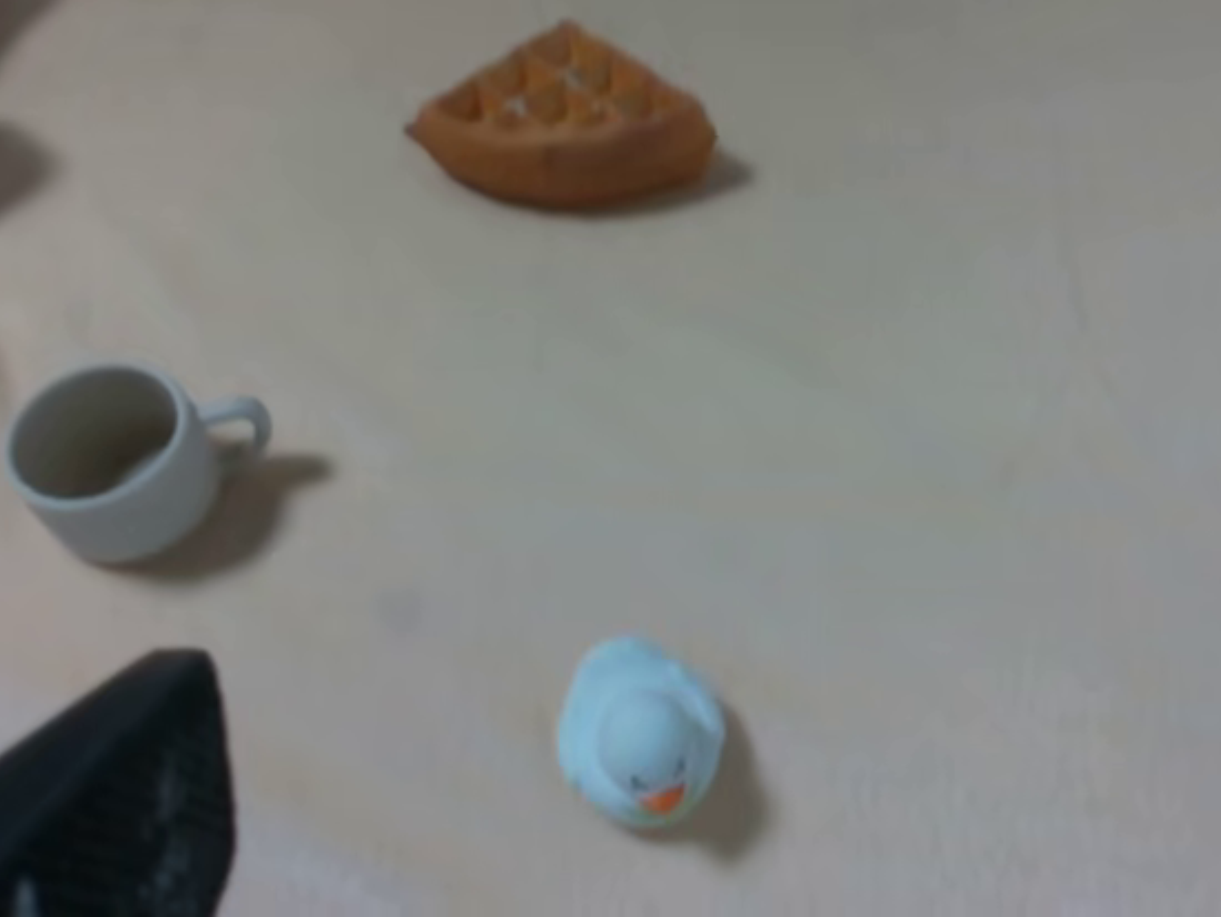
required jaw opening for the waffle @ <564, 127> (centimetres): 8
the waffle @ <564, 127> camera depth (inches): 19
